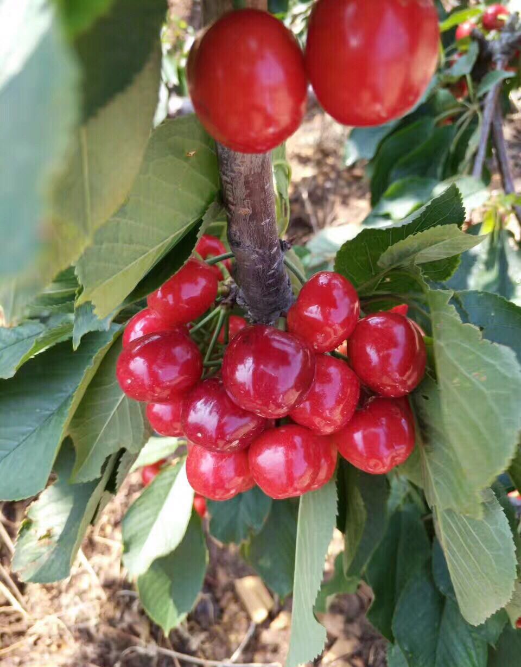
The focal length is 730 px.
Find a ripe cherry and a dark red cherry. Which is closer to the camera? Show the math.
Ripe cherry: at (248, 81), depth ≈ 13.2 cm
Dark red cherry: at (267, 370), depth ≈ 18.5 cm
Comparison: 13.2 < 18.5
Answer: ripe cherry
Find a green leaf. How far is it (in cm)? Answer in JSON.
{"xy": [151, 213], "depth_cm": 17.3}
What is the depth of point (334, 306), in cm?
19.4
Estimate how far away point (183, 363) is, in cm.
20.8
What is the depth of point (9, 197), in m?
0.094
